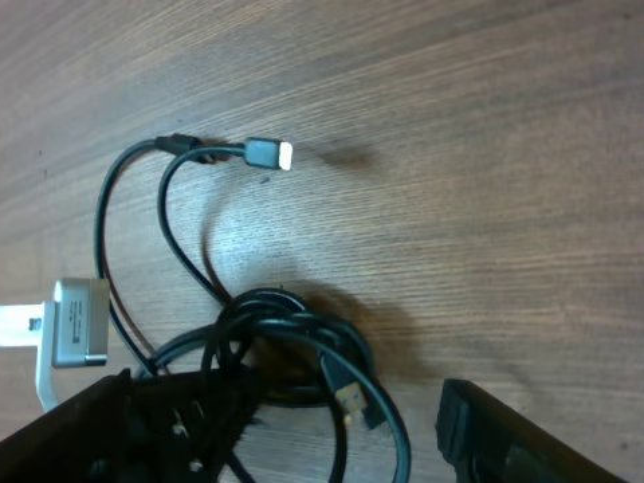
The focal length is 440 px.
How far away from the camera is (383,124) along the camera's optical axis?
239 mm

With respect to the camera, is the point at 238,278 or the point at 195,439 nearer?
the point at 195,439

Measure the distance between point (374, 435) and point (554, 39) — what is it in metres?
0.216

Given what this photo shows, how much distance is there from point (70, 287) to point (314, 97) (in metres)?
0.167

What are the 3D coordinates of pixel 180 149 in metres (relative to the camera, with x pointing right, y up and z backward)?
(-0.100, 0.065, -0.299)

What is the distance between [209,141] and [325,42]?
0.326 ft

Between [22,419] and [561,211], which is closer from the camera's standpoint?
[561,211]

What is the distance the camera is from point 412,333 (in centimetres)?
23.2

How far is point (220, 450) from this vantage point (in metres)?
0.226

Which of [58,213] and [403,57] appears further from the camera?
[58,213]

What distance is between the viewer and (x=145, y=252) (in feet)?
1.041

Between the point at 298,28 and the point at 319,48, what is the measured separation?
2.1cm

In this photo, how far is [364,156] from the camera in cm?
24.4

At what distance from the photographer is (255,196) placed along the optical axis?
27.5 centimetres

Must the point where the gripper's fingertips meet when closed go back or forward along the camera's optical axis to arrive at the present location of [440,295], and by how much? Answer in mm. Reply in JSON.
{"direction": "forward", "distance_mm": 132}

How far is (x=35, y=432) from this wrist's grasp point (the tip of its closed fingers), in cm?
4.9

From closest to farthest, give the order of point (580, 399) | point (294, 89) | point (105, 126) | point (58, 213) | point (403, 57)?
point (580, 399)
point (403, 57)
point (294, 89)
point (105, 126)
point (58, 213)

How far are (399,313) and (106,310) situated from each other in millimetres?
149

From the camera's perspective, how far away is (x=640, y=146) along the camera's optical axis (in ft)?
0.629

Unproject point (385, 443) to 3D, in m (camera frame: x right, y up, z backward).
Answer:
(0.034, -0.109, -0.238)

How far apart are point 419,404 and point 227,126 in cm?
20.4

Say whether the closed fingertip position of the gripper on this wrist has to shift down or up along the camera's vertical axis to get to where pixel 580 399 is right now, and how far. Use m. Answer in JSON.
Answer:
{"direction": "down", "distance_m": 0.035}

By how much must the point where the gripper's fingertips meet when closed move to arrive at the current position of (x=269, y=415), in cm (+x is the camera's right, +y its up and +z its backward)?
(-2.6, -7.4, -17.6)

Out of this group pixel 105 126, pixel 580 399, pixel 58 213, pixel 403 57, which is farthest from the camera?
pixel 58 213

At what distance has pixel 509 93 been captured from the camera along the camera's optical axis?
21.3 centimetres

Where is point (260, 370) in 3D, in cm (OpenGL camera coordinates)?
(-3.8, -7.9, -26.3)

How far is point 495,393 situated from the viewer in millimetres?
215
